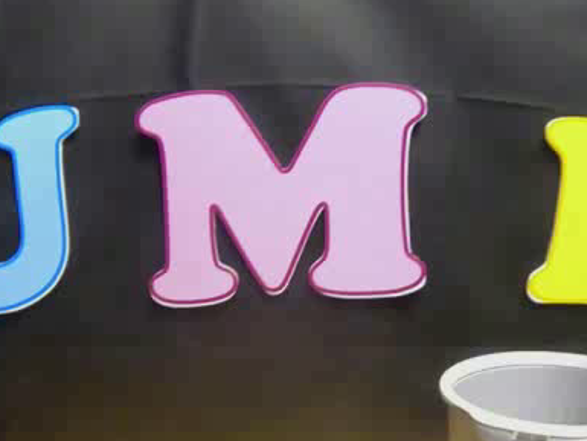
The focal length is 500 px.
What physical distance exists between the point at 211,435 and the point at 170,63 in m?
0.59

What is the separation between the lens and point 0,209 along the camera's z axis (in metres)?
0.59

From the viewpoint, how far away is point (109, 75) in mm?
589

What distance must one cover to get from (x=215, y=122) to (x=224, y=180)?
0.08m

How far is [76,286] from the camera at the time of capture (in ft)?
2.03

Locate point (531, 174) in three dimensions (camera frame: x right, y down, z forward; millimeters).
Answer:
(317, -85, 610)

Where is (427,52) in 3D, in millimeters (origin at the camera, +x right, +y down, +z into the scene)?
(165, -257, 590)

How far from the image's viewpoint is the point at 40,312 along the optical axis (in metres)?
0.62

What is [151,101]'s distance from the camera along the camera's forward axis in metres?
0.59

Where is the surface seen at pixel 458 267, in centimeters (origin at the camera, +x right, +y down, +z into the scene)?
(21.9, 6.6, 62.3)

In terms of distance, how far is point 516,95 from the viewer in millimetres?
596

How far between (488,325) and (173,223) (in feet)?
1.50

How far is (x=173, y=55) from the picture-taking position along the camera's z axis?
58.8cm

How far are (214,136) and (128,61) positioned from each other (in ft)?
0.56

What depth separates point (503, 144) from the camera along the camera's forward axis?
606 millimetres

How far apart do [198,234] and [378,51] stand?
34.9cm

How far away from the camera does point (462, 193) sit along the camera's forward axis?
61.2cm

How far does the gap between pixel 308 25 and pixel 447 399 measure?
1.697 ft
